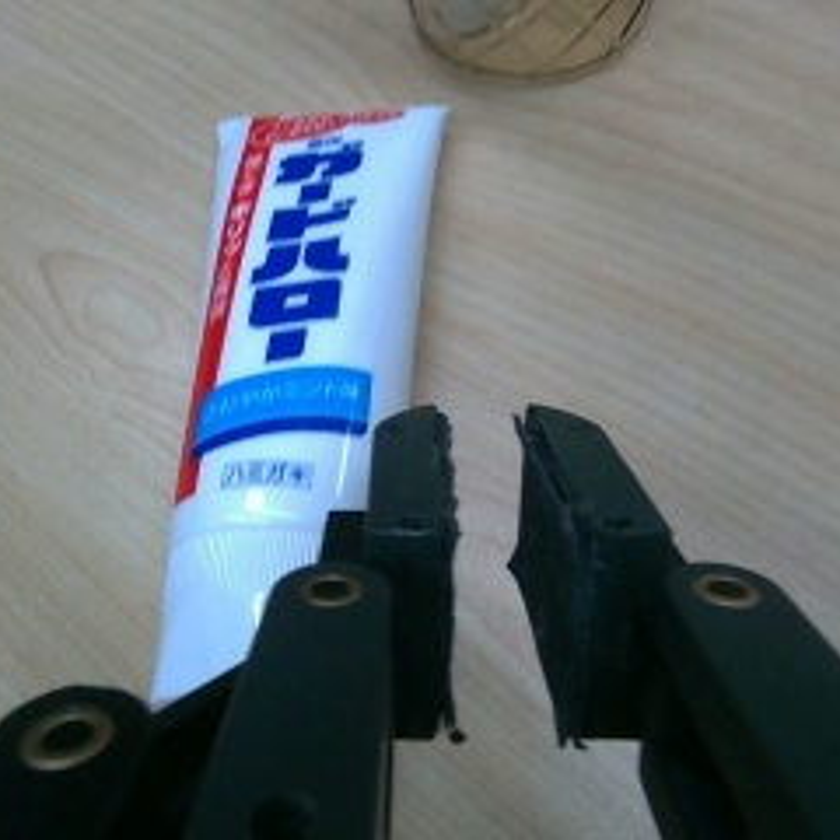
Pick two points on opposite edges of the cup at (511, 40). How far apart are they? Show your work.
Real size ≈ 5.6 cm
Endpoints: (425, 40), (628, 40)
Size in pixels = 628 - 425 = 203 px
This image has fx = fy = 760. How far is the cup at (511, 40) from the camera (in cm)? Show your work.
Depth = focal length × real size / size in pixels = 760 × 5.6 / 203 = 21.0 cm
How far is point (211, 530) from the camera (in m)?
0.12
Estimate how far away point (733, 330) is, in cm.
17.3
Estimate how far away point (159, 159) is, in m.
0.21
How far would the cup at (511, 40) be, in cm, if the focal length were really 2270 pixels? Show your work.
Depth = focal length × real size / size in pixels = 2270 × 5.6 / 203 = 62.6 cm
